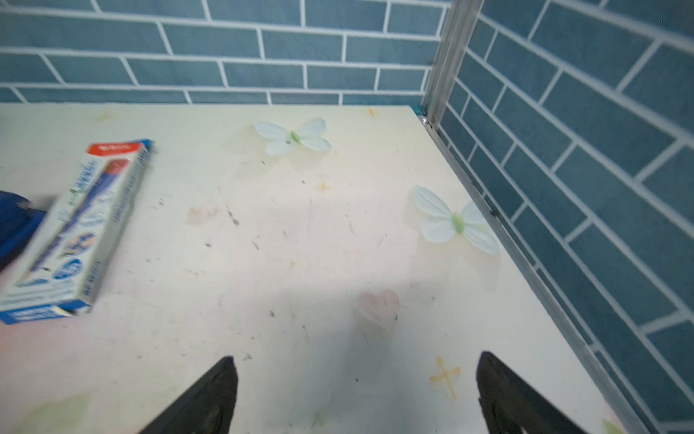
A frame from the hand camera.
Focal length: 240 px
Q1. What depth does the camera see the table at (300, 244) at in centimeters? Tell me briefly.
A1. The estimated depth of the table at (300, 244) from the camera is 24.0 centimetres.

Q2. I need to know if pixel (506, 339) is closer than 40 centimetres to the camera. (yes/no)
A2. yes

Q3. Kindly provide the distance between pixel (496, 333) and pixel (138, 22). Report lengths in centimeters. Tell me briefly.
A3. Between pixel (496, 333) and pixel (138, 22), the distance is 53.0 centimetres.

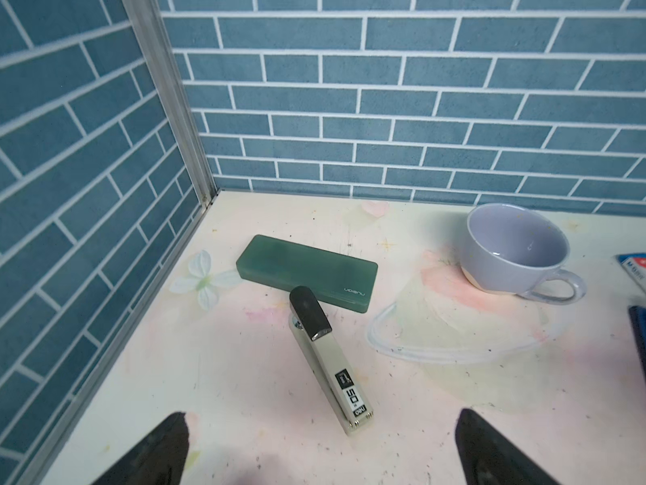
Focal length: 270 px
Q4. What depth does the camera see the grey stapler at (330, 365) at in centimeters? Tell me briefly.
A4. The estimated depth of the grey stapler at (330, 365) from the camera is 26.7 centimetres.

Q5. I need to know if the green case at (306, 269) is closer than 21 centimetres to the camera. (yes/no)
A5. no

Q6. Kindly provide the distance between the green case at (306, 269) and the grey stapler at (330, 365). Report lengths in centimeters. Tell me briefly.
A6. Between the green case at (306, 269) and the grey stapler at (330, 365), the distance is 14.1 centimetres.

